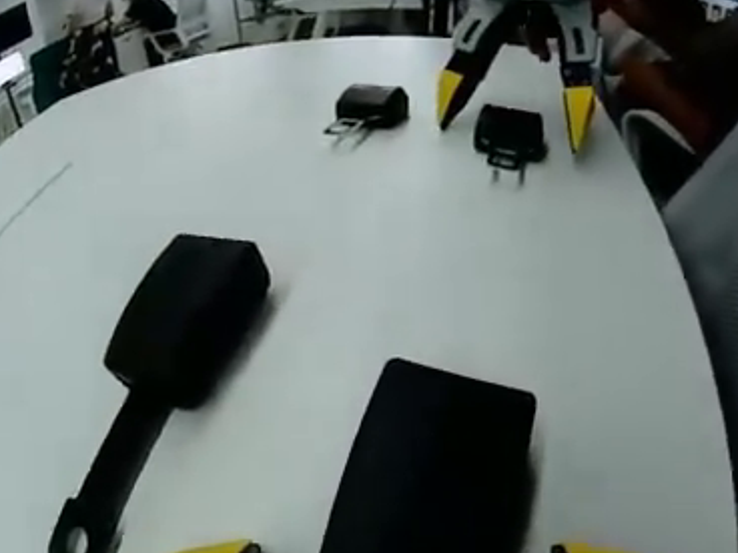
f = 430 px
| closer one (the surface at (580, 107), the surface at (640, 389)) | The surface at (640, 389). |
| the surface at (446, 383) z-depth | 117 mm. |
| the surface at (301, 211) depth | 241 mm. |
| estimated depth of the surface at (121, 499) | 122 mm. |
| depth at the surface at (281, 91) | 424 mm. |
